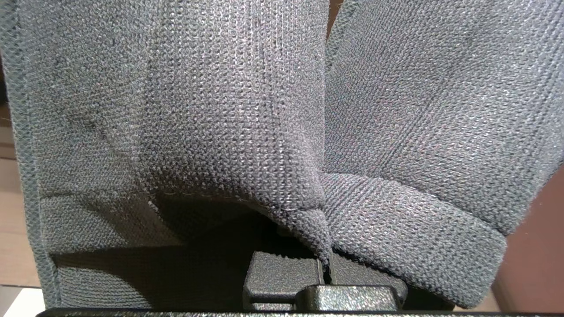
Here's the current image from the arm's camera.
> what depth is point (549, 252) at
(Unit: mm) Roughly is fine.
It's 634 mm away.
> Can you tell how far point (539, 228) is from the camera (mm)? Roughly is fine.
The depth is 663 mm.
> What distance is point (547, 268) from the camera at (mm)? Roughly is fine.
It's about 635 mm away.
> What is the distance between the camera and point (20, 265) (mm)? Roughly is fine.
It's roughly 703 mm from the lens.
> How far off is point (549, 252) from point (20, 265) (mm)? Roughly is fine.
I'd say 1258 mm.
> How far does point (539, 228) sit from point (547, 268) (mm)? Roughly is fine.
I get 88 mm.
